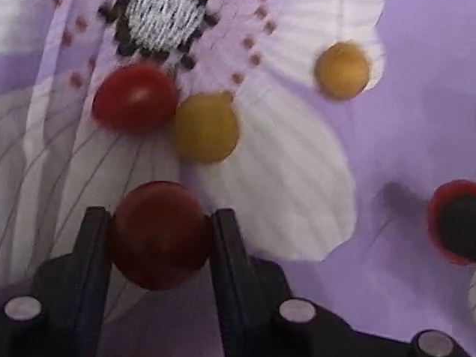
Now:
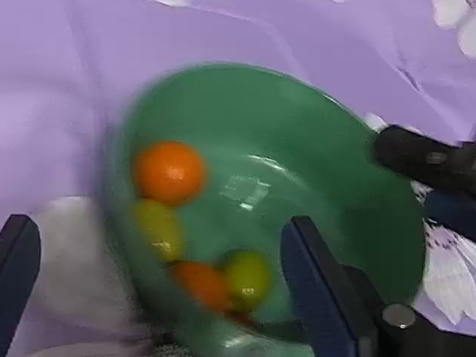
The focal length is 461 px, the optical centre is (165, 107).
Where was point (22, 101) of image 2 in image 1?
out of view
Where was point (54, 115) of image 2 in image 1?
out of view
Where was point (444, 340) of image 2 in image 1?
on the gripper
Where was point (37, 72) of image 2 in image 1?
out of view
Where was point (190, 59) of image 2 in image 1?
out of view
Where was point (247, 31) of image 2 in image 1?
out of view
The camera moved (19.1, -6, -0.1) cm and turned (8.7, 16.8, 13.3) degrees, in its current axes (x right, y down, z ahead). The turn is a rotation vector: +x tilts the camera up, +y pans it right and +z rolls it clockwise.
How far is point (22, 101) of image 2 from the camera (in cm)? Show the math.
Match in image 1: out of view, so can't triangulate
Depth by eye ≈ 30.2 cm
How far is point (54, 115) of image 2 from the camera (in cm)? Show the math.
Match in image 1: out of view, so can't triangulate
Depth by eye ≈ 30.2 cm
